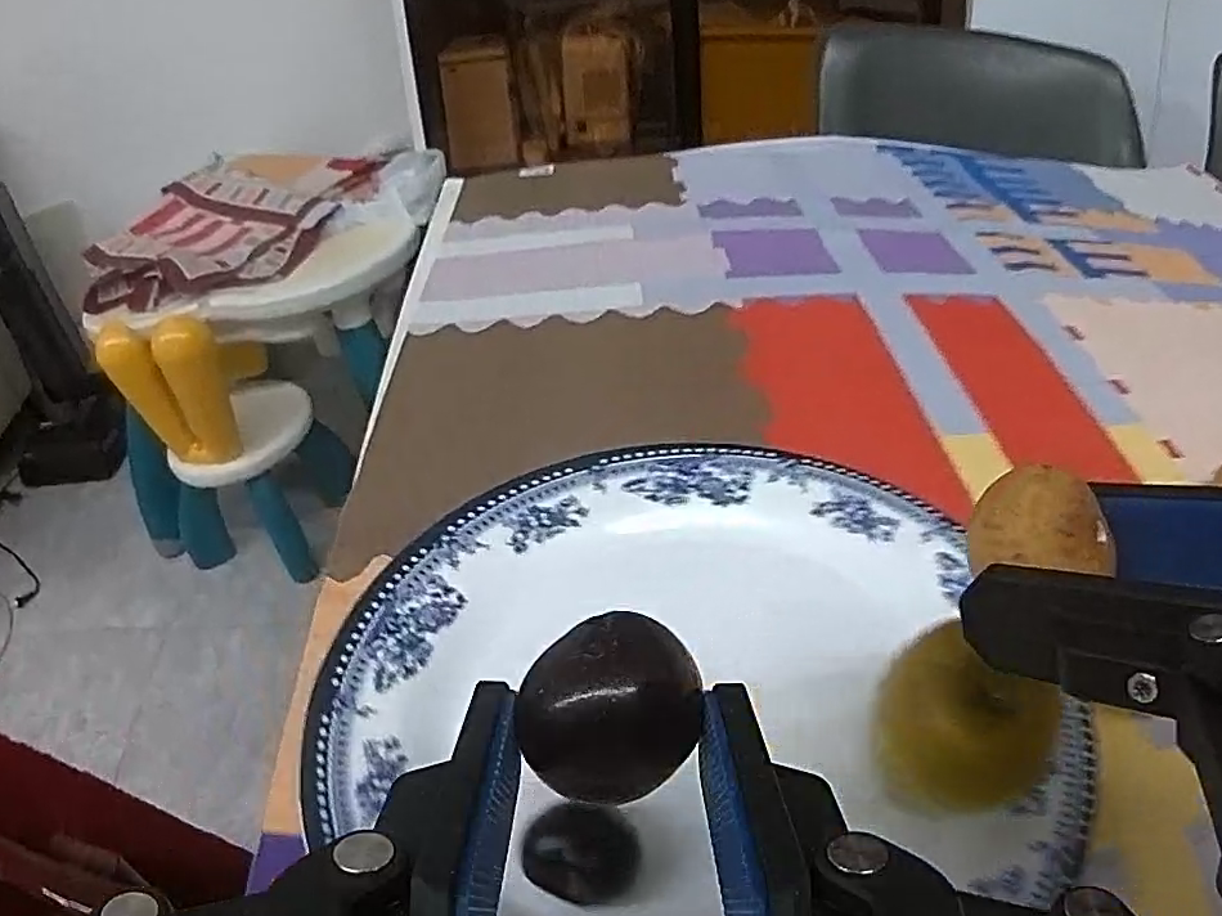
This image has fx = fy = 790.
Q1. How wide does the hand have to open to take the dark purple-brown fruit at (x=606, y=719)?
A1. It's about 1.1 in across.

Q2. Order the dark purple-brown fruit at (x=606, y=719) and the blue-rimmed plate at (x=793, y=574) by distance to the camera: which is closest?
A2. The dark purple-brown fruit is nearer.

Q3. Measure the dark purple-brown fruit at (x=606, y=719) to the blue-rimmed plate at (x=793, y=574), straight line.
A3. 6.0 in

